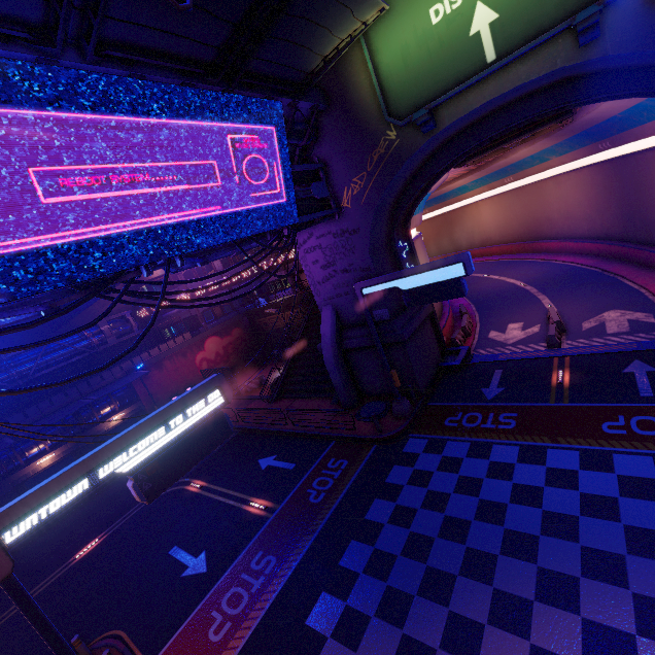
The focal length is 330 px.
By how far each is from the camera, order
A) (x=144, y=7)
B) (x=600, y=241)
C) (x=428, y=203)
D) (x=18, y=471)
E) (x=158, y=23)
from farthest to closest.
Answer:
(x=428, y=203)
(x=600, y=241)
(x=18, y=471)
(x=158, y=23)
(x=144, y=7)

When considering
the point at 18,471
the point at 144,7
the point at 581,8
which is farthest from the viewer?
the point at 18,471

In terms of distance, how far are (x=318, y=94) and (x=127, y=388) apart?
27044 millimetres

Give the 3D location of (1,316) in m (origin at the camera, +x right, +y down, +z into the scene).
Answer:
(-7.30, -0.24, 7.38)

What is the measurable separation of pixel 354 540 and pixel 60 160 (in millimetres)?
13605

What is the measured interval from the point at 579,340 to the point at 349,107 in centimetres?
1673

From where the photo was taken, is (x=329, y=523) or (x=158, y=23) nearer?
(x=158, y=23)

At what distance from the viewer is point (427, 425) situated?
15836 mm

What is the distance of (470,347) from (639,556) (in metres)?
14.5

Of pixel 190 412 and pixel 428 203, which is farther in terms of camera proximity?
pixel 428 203

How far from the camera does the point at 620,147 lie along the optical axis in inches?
926

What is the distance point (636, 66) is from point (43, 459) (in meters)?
37.8

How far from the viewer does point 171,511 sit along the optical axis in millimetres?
17190

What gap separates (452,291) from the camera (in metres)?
13.2

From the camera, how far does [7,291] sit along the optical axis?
22.3 feet

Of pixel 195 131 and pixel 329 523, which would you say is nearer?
pixel 195 131

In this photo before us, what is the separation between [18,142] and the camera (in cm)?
661

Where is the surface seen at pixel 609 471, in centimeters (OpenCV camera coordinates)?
(880, 449, 1030)

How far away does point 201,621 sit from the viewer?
10713 mm

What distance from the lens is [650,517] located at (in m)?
8.68

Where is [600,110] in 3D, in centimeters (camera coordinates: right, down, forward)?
(1537, -1218, 1851)

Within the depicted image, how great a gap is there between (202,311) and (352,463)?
25.3m

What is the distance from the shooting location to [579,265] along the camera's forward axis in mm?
29105
